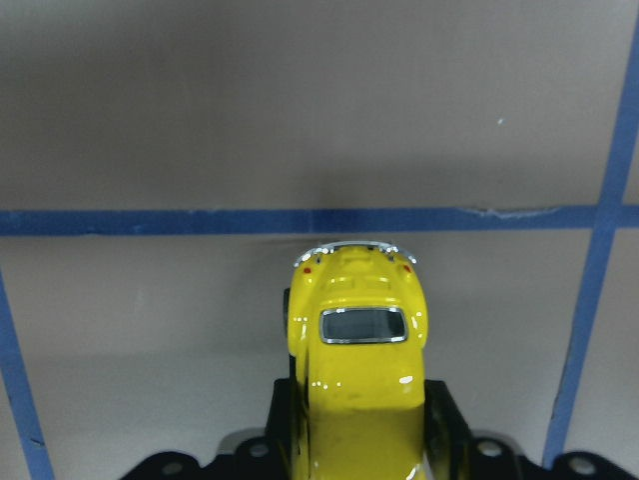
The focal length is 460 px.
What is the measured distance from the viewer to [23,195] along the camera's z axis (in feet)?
0.552

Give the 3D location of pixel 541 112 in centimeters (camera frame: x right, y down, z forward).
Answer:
(8.0, -4.6, 16.9)

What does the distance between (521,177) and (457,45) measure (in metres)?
0.056

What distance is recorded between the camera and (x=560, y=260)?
19.1cm

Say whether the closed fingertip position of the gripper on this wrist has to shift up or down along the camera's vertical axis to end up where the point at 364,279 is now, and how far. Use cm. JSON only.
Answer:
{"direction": "up", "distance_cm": 4.6}

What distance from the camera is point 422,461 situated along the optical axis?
133mm

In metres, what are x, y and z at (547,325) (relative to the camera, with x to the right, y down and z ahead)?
(0.098, 0.038, 0.202)

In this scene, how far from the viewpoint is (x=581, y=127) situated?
172 mm

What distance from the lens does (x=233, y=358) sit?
0.198 metres

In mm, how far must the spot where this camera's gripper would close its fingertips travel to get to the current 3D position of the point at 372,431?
29

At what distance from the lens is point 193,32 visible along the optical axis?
153 millimetres

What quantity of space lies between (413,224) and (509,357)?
8.0 cm

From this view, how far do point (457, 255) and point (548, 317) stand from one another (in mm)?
53

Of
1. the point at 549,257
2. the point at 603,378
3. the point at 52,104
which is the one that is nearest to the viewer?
the point at 52,104

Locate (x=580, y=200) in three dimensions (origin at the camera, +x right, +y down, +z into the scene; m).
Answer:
(0.102, -0.015, 0.183)

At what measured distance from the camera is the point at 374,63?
159mm

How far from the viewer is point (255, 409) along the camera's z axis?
0.209m

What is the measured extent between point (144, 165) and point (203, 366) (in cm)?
8.8

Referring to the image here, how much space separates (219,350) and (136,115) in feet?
0.326

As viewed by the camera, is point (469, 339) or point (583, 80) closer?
point (583, 80)

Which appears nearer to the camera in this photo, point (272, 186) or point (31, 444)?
point (272, 186)

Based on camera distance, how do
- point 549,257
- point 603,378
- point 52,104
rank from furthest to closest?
point 603,378
point 549,257
point 52,104

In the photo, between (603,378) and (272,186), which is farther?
(603,378)

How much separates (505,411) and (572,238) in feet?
0.290

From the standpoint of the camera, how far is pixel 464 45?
6.26 inches

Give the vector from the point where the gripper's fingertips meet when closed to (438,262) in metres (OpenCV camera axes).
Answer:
(0.035, -0.049, 0.028)

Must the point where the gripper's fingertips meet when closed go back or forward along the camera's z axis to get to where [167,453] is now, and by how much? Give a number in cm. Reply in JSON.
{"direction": "back", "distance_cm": 5.1}
